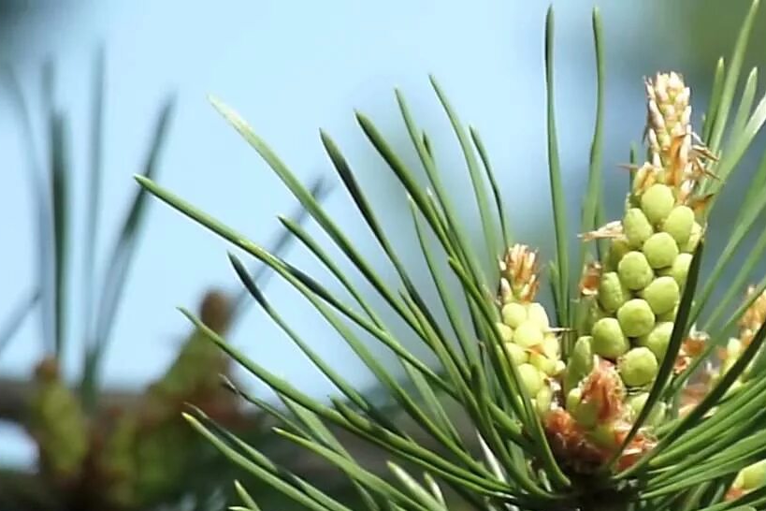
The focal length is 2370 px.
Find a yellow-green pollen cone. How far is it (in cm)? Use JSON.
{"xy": [640, 275], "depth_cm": 22.6}
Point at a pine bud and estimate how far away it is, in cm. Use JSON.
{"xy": [57, 423], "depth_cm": 34.5}
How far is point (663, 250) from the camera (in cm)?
22.6
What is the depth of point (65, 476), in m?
0.346
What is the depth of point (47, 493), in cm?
34.8
